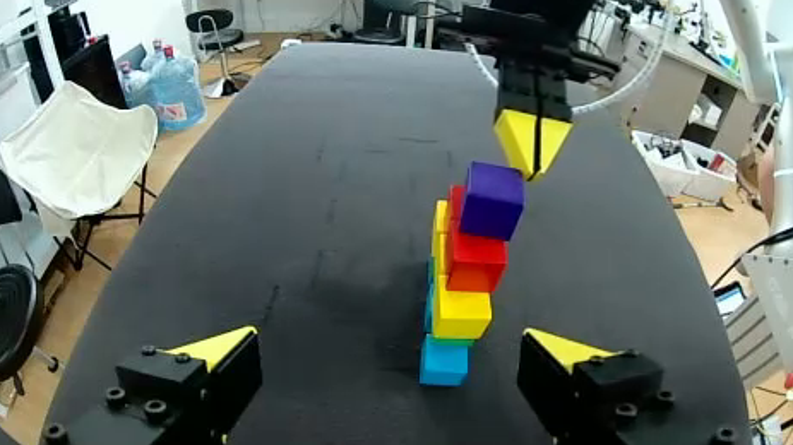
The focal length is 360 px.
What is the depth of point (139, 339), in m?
0.247
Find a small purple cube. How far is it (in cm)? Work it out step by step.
Position in the image: (495, 187)
Endpoints: (487, 237), (499, 166)
Apparent size = √((499 − 487)² + (237 − 166)²) = 72 px
True size ≈ 4.1 cm
Depth = focal length × true size / apparent size = 360 × 4.1 / 72 = 20.5 cm
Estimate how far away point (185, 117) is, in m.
1.819
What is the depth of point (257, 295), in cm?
29.7
